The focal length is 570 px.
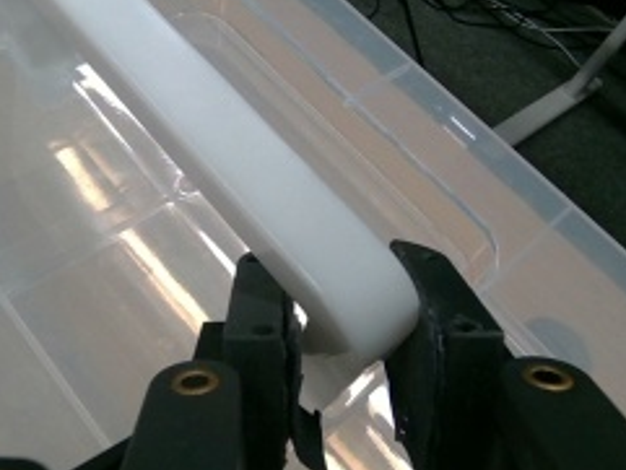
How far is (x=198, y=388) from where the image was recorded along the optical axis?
7.3cm

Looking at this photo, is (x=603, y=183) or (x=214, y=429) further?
(x=603, y=183)

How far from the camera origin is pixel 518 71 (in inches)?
63.80

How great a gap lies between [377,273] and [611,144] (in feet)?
5.55

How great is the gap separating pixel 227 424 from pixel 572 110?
5.703ft

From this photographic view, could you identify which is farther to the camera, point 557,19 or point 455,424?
point 557,19

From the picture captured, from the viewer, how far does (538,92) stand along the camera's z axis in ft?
5.22

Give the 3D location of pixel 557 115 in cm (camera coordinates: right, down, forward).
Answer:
(64.7, -31.7, 152.9)

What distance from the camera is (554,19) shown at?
179.5 centimetres

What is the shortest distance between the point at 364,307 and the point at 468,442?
0.03 metres

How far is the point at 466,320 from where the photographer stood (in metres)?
0.08

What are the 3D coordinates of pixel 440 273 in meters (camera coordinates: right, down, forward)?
(0.023, 0.007, 0.101)

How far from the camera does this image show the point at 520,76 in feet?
5.28

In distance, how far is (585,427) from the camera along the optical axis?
66mm

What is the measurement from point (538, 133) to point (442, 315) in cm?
156.2

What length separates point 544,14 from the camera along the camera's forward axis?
179.7 centimetres

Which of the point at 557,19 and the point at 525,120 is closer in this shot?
the point at 525,120
